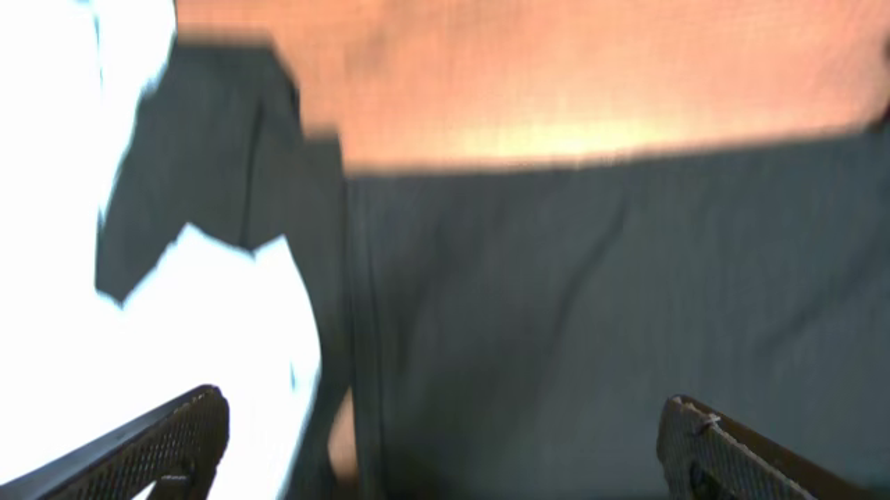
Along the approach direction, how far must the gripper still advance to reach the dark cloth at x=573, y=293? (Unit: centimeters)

~20.7 centimeters.

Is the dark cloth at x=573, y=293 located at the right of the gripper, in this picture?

Yes.

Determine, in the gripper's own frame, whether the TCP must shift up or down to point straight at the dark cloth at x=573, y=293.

Down.

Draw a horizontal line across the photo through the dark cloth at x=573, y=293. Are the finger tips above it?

No.

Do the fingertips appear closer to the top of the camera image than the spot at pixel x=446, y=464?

Yes.

